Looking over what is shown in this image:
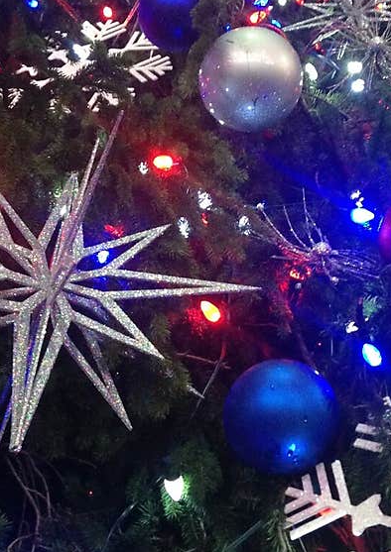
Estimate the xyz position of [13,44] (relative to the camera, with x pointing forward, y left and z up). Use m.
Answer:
(0.90, 0.26, 0.33)

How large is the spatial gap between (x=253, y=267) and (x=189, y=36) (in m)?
0.41

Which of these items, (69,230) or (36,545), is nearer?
(69,230)

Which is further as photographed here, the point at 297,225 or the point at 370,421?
the point at 297,225

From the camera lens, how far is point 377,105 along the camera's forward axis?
114cm

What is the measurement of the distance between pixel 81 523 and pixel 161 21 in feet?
2.66

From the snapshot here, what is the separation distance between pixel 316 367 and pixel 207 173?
1.21 ft

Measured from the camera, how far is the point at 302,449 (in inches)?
30.1

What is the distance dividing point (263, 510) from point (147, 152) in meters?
0.58

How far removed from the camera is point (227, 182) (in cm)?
105

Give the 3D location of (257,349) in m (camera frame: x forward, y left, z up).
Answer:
(1.06, -0.11, -0.13)

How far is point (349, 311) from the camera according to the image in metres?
0.99

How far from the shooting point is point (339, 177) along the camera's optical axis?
1138 millimetres

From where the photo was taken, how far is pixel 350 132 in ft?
3.72

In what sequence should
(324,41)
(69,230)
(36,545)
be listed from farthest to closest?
(324,41) > (36,545) > (69,230)

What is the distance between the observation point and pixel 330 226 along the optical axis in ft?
3.61

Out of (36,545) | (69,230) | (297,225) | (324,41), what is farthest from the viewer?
(324,41)

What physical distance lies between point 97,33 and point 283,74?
40cm

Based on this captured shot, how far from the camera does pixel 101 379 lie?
84 cm

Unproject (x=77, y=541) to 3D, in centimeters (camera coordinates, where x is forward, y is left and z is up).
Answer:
(93, 17, -39)

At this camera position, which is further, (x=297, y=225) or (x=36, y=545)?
(x=297, y=225)

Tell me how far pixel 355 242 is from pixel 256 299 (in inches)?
7.6

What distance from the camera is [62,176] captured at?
925 mm
